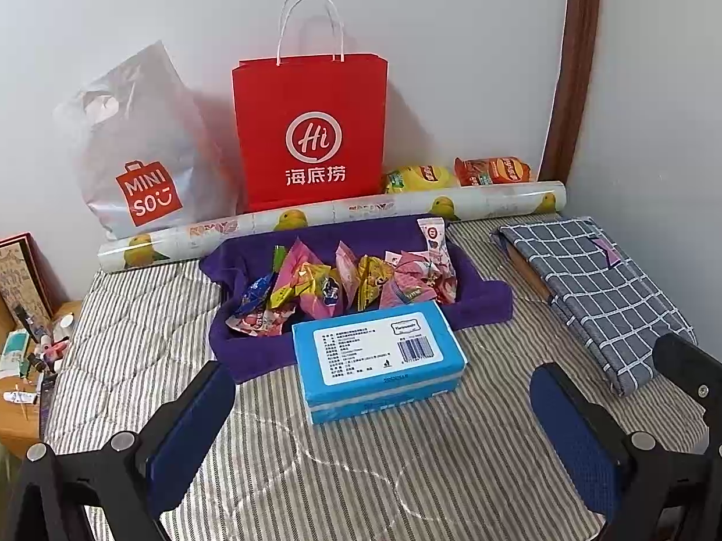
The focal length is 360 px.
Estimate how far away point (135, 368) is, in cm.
34.3
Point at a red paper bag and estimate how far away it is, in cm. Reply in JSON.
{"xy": [309, 115], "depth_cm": 48.2}
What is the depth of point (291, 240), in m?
0.52
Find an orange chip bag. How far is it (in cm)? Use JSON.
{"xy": [509, 169], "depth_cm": 71.0}
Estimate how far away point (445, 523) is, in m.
0.25
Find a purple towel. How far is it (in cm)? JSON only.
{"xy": [241, 259], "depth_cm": 48.5}
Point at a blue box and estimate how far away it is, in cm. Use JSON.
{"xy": [367, 361], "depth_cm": 31.9}
